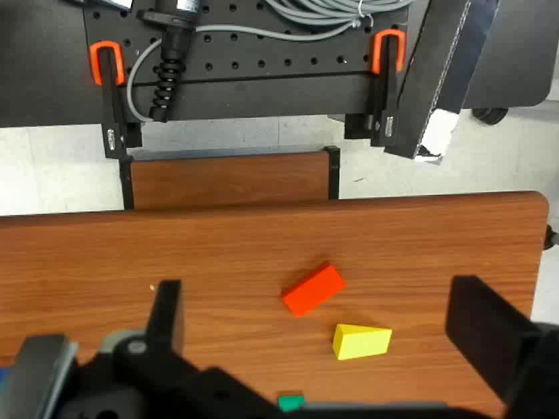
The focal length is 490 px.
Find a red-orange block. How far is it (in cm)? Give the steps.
Pixel: (322, 283)
Opposite edges: (288, 307), (338, 273)
Size in the image = √((338 − 288)² + (307 − 273)²) = 60 px
Physical size ≈ 6.2 cm
Distance = focal length × physical size / size in the image = 490 × 6.2 / 60 = 50.6 cm
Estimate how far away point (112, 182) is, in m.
1.28
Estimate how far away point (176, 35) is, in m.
0.45
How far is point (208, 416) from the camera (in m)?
0.09
